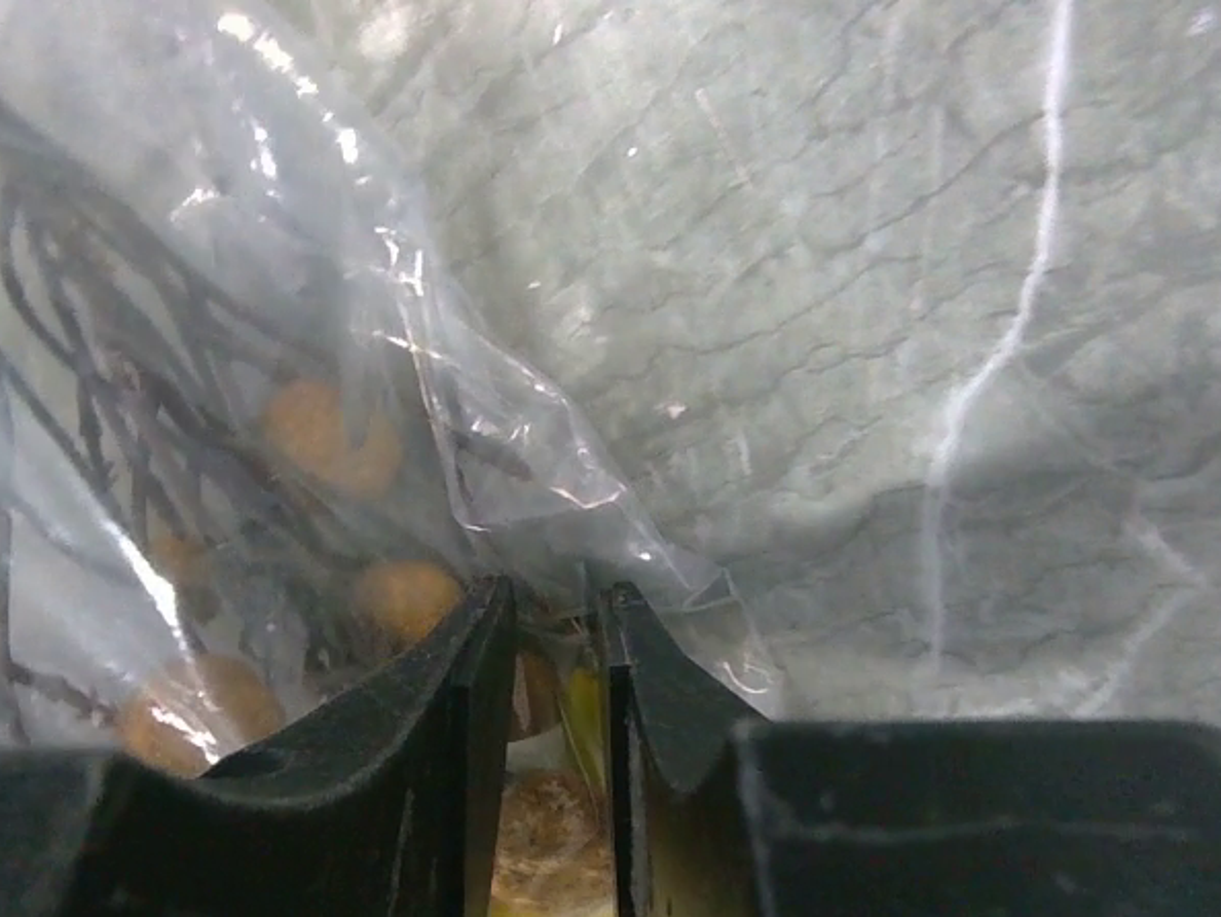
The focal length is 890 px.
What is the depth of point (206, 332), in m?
0.14
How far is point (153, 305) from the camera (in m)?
0.15
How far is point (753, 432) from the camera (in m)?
0.13
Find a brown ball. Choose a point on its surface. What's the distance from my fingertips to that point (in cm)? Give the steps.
Where the fingertips would meet: pixel (555, 601), depth: about 14.9 cm
Brown ball: pixel (303, 412), depth: about 14.3 cm
Forward = object depth - fingertip depth = 14.3 - 14.9 = -0.6 cm
Right of the fingertips: about -4.0 cm
Down from the fingertips: about -3.1 cm
Straight-line distance = sqrt(forward^2 + right^2 + down^2) = sqrt((-0.6)^2 + (-4.0)^2 + (-3.1)^2) = 5.1 cm
